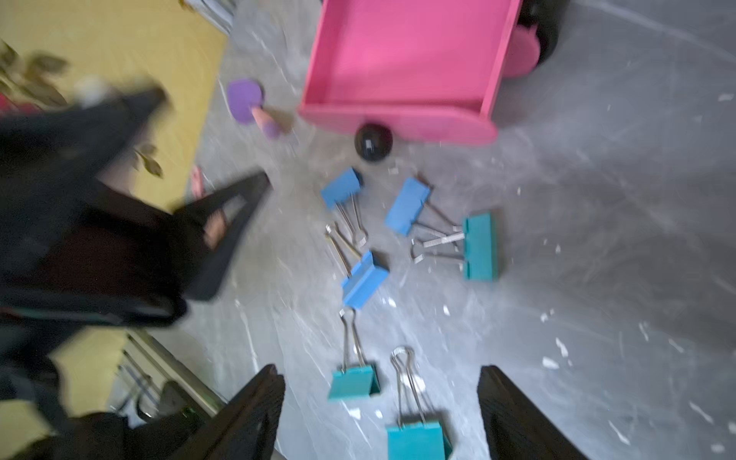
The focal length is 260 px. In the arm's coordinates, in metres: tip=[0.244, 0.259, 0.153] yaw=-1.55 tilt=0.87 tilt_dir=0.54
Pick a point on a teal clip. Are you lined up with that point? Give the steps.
Teal clip: at (354, 380)
Going straight down, the gripper lands at: (467, 338)
Offset right in the image ≈ -0.106 m
Offset up in the image ≈ -0.041 m
Image right, in the arm's axes = (cos(yaw), sin(yaw)) = (cos(-1.55), sin(-1.55)) = (0.021, -1.000)
Image up, in the arm's axes = (-sin(yaw), cos(yaw)) = (1.000, 0.021)
Move = offset right × image right + offset up × image up = -0.106 × (0.021, -1.000) + (-0.041) × (1.000, 0.021) = (-0.043, 0.105) m
New position = tip + move = (0.244, 0.259) + (-0.043, 0.105) = (0.201, 0.364) m
Length of the move = √((-0.043)² + 0.105²) = 0.113 m
Lined up (within 0.02 m)? 0.113 ≥ 0.02, so no
